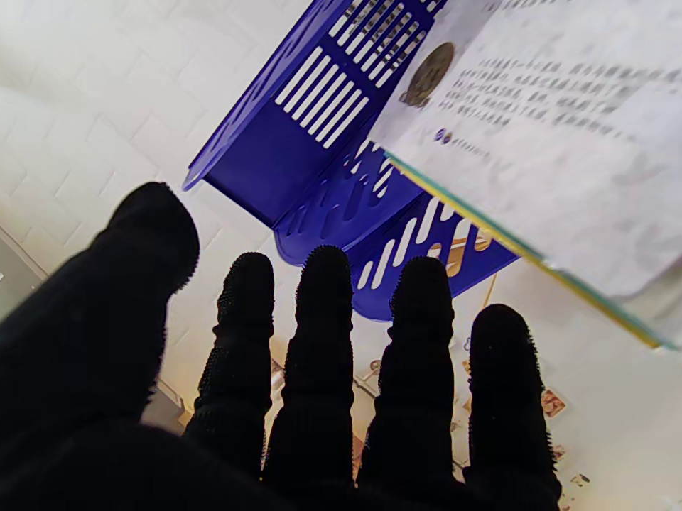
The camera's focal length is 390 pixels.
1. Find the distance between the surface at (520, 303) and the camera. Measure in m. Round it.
It's 0.58 m away.
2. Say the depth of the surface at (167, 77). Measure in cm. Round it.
Close to 53 cm.
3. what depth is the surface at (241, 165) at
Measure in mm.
290 mm or so.
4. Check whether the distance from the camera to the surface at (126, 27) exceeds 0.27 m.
Yep
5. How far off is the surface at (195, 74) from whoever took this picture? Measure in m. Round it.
Depth: 0.53 m.
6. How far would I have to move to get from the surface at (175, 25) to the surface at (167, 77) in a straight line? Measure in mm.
66 mm
